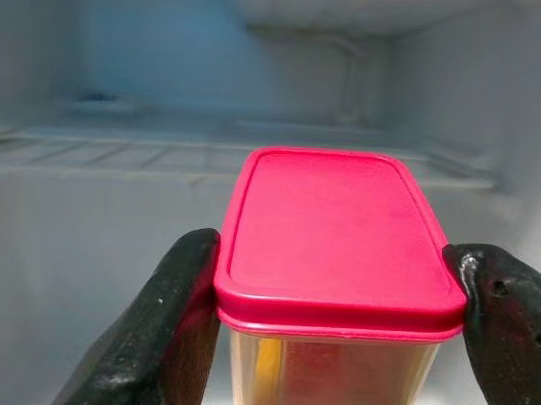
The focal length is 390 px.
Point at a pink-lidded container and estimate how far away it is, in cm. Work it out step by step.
Position in the image: (341, 300)
Edges: (216, 294), (463, 308)
Size in pixels = sqrt((463 - 216)^2 + (308 - 294)^2) = 247 px
Real size ≈ 5.1 cm
Depth = focal length * real size / size in pixels = 390 * 5.1 / 247 = 8.1 cm
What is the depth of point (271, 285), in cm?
8.1
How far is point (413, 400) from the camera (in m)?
0.10
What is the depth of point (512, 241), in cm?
23.3
